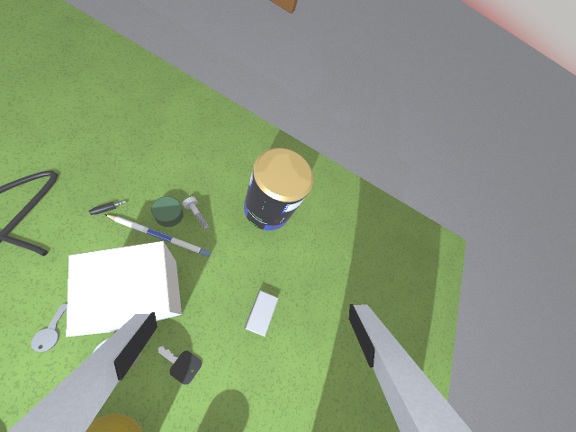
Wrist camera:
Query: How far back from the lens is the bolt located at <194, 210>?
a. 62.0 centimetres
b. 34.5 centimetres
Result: b
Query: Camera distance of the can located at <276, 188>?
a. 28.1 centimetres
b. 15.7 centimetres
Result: a
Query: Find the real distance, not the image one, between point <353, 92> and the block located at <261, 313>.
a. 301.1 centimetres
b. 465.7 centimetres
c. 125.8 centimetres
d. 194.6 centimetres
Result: d
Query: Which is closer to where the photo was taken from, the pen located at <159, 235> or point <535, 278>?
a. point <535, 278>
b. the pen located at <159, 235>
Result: b
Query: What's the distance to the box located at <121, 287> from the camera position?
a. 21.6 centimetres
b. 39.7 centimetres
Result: a
